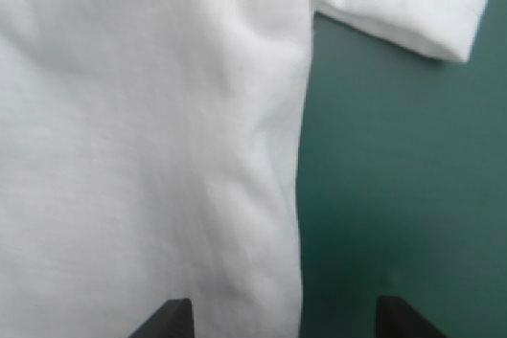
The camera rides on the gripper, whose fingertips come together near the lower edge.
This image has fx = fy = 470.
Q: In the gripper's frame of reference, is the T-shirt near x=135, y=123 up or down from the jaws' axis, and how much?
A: Up: 49 millimetres.
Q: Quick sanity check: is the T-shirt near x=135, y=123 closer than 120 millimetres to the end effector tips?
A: Yes.
